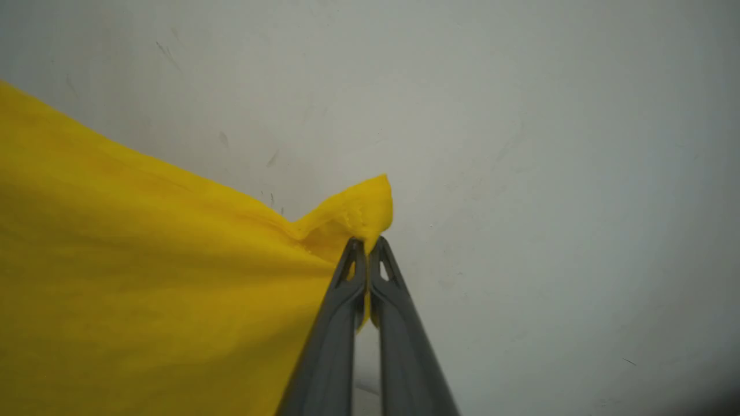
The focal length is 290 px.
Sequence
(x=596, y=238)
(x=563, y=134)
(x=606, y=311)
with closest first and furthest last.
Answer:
1. (x=563, y=134)
2. (x=596, y=238)
3. (x=606, y=311)

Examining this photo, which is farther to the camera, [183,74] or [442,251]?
[442,251]

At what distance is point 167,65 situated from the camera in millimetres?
312

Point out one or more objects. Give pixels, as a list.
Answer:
- garment (144, 260)

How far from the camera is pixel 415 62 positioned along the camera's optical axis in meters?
0.294

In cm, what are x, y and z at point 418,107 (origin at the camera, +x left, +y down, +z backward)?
(-5.5, -11.0, -31.3)

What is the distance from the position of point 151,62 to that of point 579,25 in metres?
0.451

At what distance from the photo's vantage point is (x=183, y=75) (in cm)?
31.6

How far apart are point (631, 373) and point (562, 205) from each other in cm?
39.7

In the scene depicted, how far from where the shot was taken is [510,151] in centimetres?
32.7

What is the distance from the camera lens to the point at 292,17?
0.930 ft

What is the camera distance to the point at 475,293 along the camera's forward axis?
43.0 cm

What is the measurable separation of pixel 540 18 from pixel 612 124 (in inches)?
5.62

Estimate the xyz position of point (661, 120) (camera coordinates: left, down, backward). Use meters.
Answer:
(-0.323, -0.096, -0.298)

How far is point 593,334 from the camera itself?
449mm

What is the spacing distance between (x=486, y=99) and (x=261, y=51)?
0.805 feet

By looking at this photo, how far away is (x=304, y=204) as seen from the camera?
382mm

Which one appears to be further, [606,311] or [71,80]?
[606,311]
